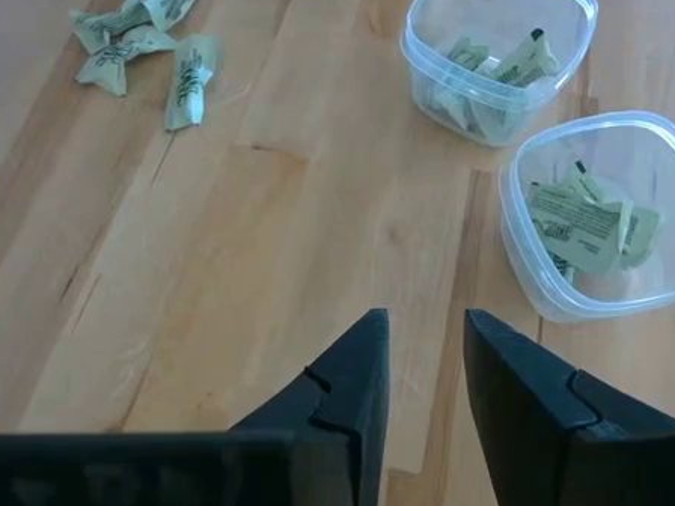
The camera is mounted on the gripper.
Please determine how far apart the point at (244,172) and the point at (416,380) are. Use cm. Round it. About 14 centimetres.
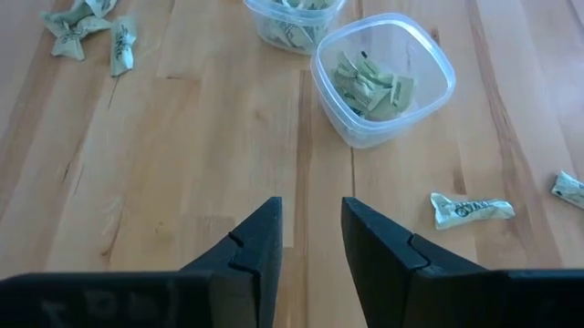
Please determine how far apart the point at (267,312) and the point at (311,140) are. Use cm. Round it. About 18 centimetres.
